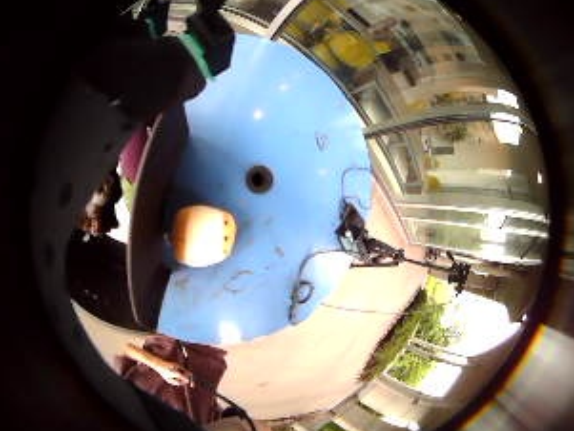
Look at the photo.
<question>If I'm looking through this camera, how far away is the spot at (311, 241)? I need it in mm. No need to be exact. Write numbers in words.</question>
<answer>Four hundred fifty-one millimetres.</answer>
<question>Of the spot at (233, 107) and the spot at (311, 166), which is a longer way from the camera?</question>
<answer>The spot at (311, 166).</answer>
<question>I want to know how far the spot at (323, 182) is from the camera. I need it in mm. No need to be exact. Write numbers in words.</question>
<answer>Four hundred forty-three millimetres.</answer>
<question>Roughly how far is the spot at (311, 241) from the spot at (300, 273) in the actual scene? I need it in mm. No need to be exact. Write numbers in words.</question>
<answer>One hundred thirteen millimetres.</answer>
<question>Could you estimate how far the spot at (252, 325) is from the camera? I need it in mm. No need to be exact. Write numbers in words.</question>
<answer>Three hundred ninety-one millimetres.</answer>
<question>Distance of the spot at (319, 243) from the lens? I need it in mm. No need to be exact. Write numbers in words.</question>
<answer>Four hundred sixty-eight millimetres.</answer>
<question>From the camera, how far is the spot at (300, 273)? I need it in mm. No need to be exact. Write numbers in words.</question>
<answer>Four hundred fifty-one millimetres.</answer>
